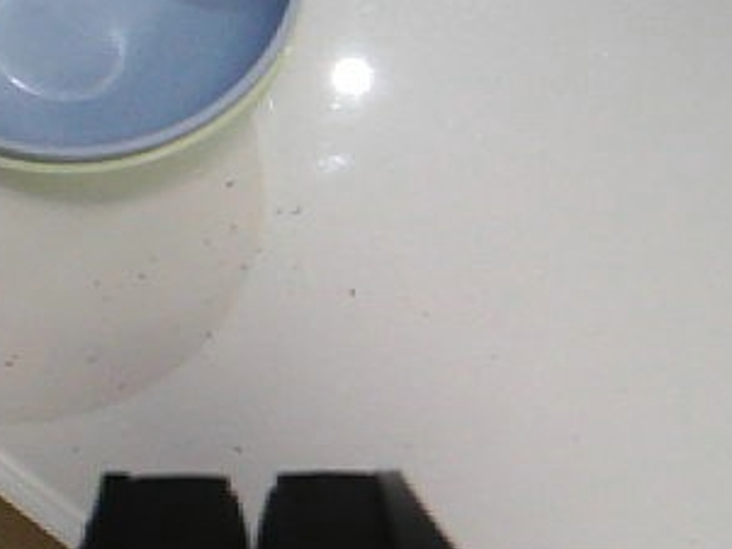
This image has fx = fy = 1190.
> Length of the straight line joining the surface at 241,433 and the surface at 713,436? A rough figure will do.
Approx. 14 centimetres
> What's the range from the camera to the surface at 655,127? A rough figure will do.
Approx. 41 centimetres
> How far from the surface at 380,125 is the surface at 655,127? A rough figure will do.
Approx. 9 centimetres
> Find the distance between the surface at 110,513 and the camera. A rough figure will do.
Approx. 10 centimetres
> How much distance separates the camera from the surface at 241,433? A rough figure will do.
Approx. 35 centimetres
